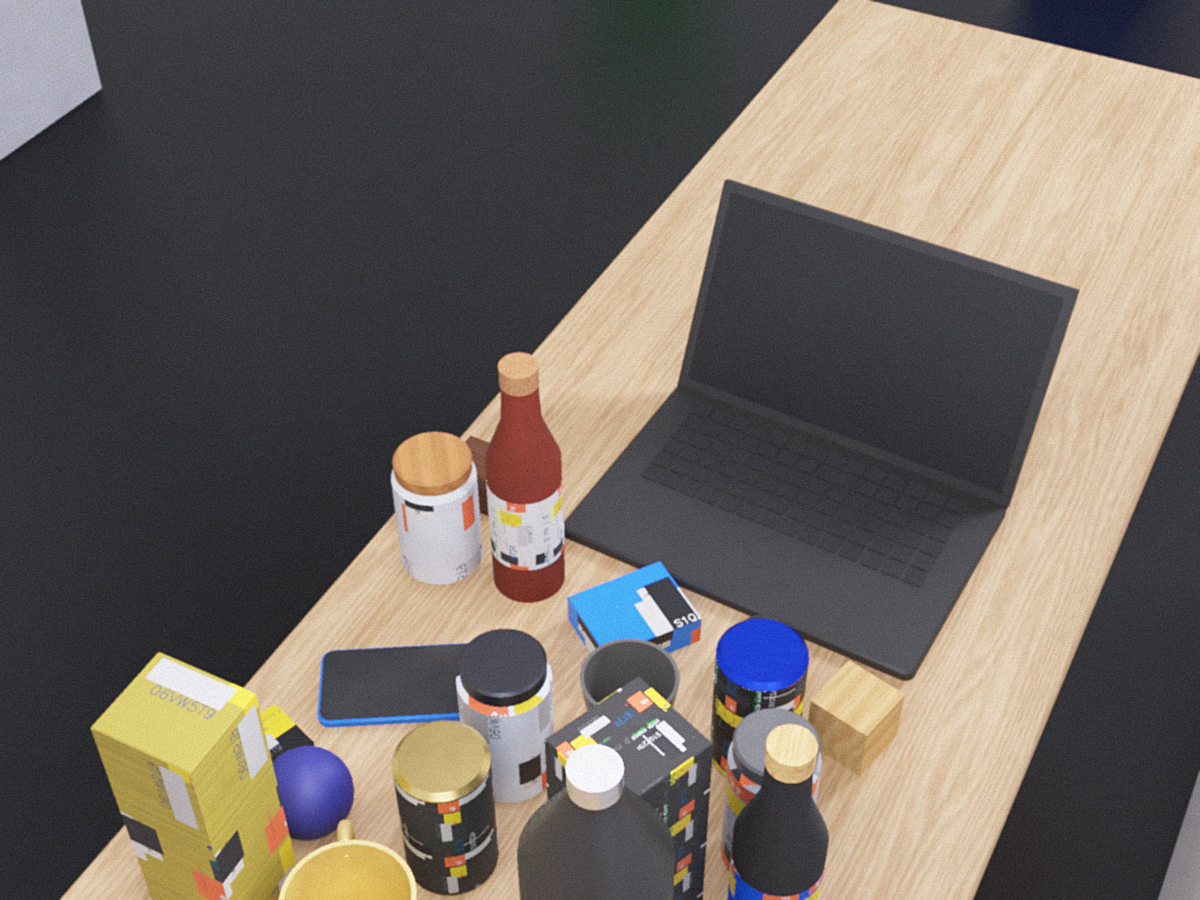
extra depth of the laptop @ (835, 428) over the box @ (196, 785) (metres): 0.5
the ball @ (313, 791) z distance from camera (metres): 1.2
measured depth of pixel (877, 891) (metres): 1.2
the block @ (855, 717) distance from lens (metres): 1.2
